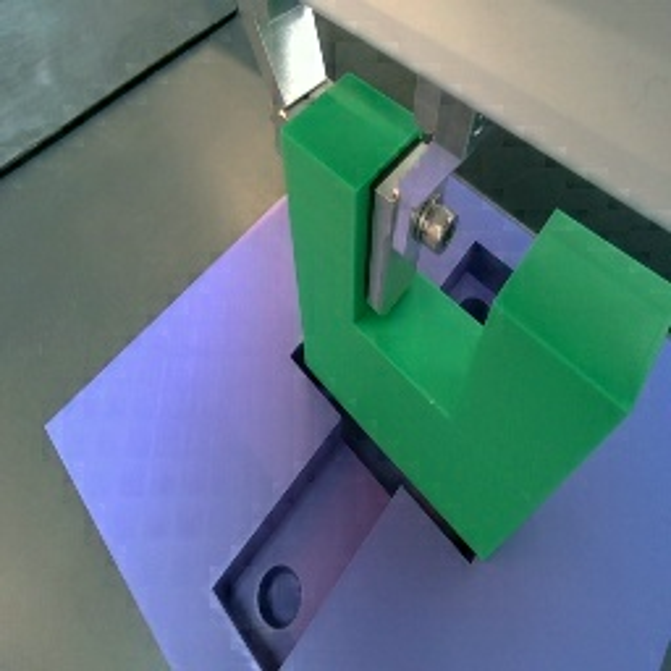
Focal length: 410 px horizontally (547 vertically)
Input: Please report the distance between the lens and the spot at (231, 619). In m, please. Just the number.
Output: 0.156
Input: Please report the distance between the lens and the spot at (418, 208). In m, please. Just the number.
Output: 0.106
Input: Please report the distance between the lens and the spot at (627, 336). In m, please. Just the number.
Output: 0.086
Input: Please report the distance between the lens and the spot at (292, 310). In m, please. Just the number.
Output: 0.210
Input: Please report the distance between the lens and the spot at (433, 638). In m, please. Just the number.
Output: 0.149
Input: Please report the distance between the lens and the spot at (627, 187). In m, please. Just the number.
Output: 0.063
